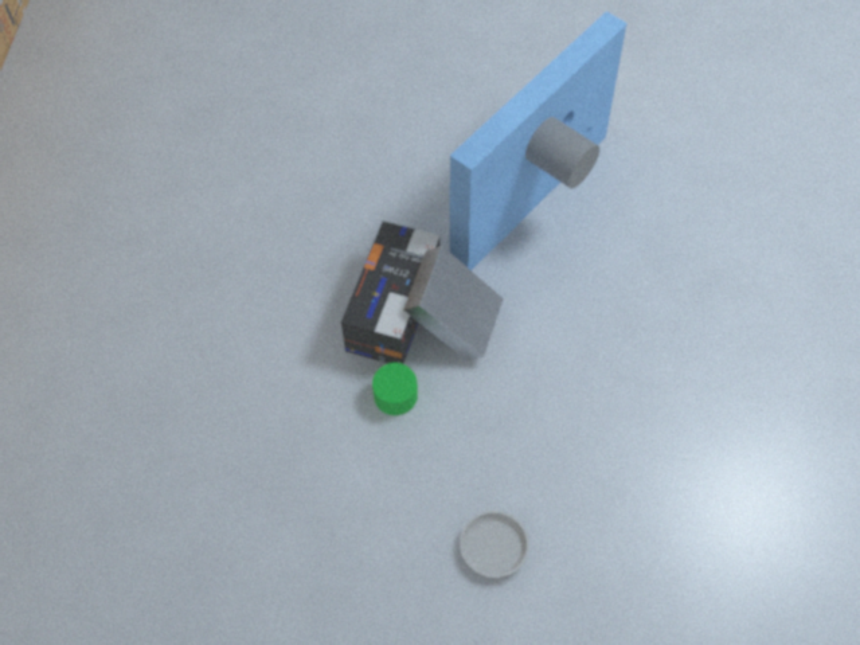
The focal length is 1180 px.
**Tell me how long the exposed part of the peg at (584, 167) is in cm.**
Roughly 4.7 cm

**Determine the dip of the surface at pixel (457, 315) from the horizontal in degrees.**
Roughly 45 deg

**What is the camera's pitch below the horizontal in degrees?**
Roughly 60 deg

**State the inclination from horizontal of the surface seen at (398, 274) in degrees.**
Roughly 0 deg

